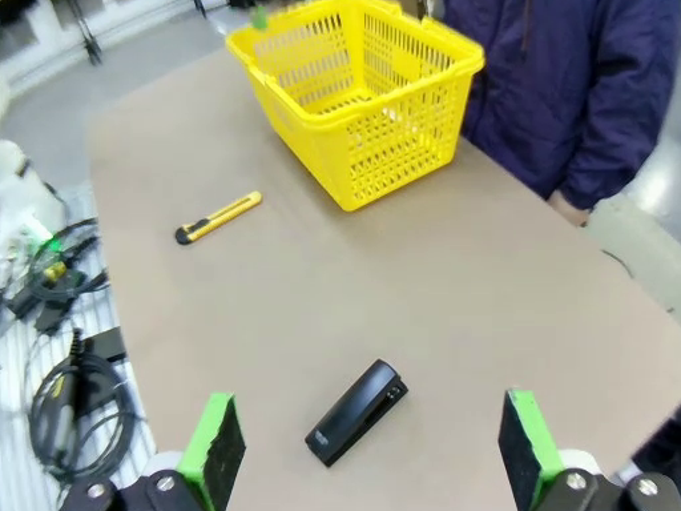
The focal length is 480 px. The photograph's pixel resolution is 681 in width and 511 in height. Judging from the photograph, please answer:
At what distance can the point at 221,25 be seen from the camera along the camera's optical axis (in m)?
3.428

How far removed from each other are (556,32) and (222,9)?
3804 millimetres

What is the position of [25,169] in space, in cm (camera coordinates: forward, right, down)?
(87.6, -67.9, -18.2)

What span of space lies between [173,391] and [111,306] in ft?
1.236

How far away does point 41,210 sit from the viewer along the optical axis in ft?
3.053

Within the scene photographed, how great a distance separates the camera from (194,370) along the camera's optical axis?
0.557 meters

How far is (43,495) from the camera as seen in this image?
0.606m

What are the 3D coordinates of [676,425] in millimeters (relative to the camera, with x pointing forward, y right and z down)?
(1067, 939, 483)

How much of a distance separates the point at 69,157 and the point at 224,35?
58.42 inches

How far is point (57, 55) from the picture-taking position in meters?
3.432

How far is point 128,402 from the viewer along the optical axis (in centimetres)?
69.6

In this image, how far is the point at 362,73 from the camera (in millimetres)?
845

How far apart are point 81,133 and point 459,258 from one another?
2.916 metres

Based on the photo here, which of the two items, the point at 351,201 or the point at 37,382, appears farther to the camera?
the point at 37,382

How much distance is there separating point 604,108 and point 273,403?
0.622m

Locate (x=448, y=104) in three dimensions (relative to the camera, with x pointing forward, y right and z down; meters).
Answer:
(0.599, 0.140, -0.197)

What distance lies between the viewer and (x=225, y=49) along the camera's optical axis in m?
1.127

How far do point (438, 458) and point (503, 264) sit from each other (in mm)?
259

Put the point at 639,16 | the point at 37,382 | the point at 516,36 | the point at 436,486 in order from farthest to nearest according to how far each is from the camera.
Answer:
1. the point at 37,382
2. the point at 516,36
3. the point at 639,16
4. the point at 436,486

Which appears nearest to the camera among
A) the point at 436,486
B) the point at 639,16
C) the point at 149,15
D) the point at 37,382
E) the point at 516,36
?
the point at 436,486

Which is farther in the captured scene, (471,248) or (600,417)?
(471,248)

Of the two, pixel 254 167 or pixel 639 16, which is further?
pixel 254 167

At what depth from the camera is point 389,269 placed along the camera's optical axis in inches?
23.88
